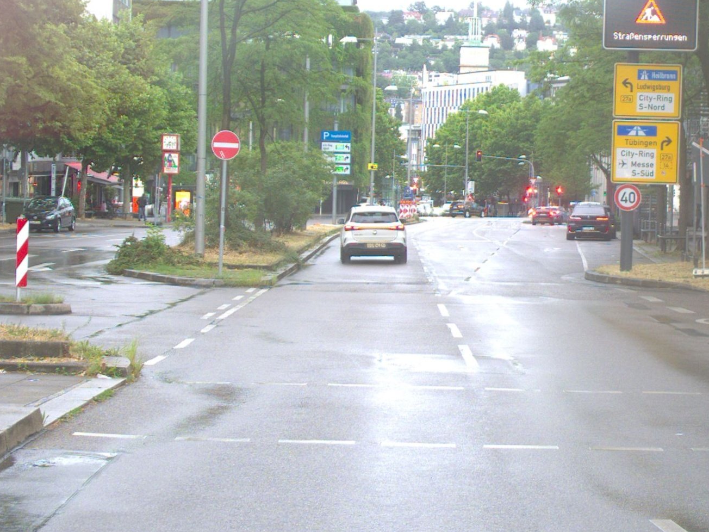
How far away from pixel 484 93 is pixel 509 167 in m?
1.76

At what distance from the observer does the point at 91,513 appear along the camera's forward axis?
9.83 meters

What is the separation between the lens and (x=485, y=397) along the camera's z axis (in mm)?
16006

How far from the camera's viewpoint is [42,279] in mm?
27940

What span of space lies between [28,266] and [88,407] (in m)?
13.7

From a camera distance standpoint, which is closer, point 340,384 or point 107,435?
point 107,435

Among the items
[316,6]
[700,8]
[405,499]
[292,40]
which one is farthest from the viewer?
[292,40]

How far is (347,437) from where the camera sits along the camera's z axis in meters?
12.9

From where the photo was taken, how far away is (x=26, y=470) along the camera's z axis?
11.0m

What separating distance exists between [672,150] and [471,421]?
2832cm

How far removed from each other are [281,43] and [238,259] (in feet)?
52.2

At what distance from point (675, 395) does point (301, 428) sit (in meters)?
4.45

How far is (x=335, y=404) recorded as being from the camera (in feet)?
49.7

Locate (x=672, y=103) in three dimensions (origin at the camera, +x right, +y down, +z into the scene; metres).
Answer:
(7.11, -3.60, 41.42)

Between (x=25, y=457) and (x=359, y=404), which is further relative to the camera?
(x=359, y=404)

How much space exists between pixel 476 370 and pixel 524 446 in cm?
586

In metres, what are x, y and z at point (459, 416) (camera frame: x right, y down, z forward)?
(0.81, 1.16, 14.39)

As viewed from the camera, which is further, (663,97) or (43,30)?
(43,30)

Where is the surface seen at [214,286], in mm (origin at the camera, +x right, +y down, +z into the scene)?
(-2705, 389, 36052)

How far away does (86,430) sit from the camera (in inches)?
515

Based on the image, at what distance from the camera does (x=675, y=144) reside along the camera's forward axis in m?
41.5

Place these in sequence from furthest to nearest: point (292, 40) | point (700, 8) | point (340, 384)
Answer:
point (292, 40) → point (700, 8) → point (340, 384)

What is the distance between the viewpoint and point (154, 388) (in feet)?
53.0
